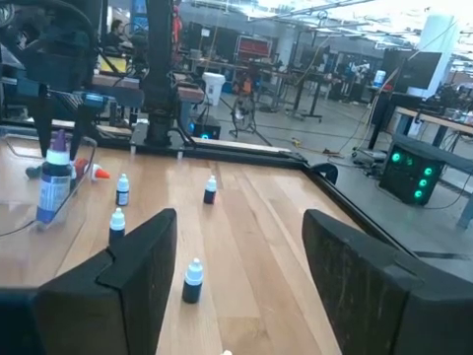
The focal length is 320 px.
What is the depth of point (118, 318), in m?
0.058
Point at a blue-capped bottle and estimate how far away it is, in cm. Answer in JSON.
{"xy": [193, 284], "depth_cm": 32.1}
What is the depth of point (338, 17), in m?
4.564
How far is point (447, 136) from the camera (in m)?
3.592
